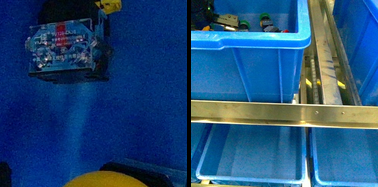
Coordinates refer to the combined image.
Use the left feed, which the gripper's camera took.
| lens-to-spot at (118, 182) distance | 7.9 cm |
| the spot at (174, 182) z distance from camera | 13.3 cm |
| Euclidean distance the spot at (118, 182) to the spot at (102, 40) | 8.8 cm |
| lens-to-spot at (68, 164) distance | 16.2 cm |
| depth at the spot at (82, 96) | 16.9 cm |
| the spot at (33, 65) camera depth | 15.0 cm |
